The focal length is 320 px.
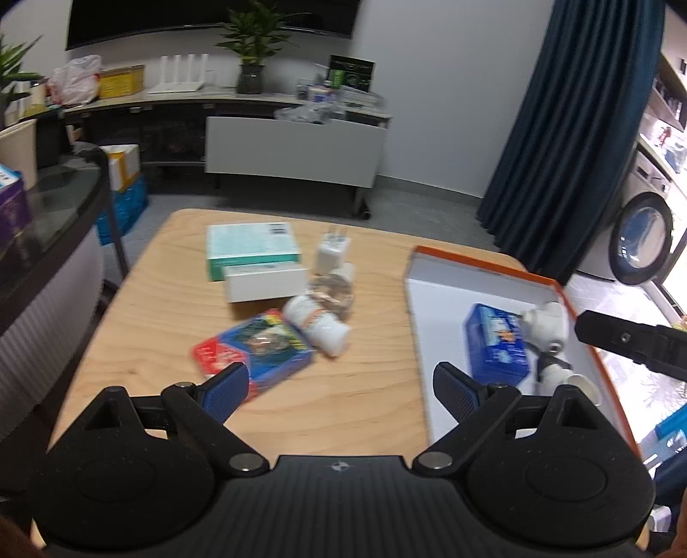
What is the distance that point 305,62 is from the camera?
45.06 inches

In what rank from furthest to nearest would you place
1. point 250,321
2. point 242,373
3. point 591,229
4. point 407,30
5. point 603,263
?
1. point 603,263
2. point 407,30
3. point 591,229
4. point 250,321
5. point 242,373

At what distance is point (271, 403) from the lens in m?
0.239

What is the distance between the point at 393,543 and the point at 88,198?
0.461 meters

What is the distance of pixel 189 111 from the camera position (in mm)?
952

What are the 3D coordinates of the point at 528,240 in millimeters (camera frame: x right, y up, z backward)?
(818, 230, -1224)

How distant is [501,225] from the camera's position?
1445 millimetres

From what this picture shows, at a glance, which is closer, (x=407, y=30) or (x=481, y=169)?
(x=407, y=30)

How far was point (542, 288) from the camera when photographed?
0.394 metres

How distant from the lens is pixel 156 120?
37.15 inches

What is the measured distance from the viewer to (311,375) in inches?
10.52

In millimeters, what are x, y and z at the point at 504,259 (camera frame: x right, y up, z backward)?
(285, 58, -509)

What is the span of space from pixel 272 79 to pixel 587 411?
1541 millimetres

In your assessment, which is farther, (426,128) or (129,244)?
(426,128)

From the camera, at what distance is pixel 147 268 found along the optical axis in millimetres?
320

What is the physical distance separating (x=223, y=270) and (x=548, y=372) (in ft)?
1.174

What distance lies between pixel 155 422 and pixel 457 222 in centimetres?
165.0

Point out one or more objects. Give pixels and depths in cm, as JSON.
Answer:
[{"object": "orange-rimmed white cardboard tray", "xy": [480, 262], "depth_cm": 38.0}]
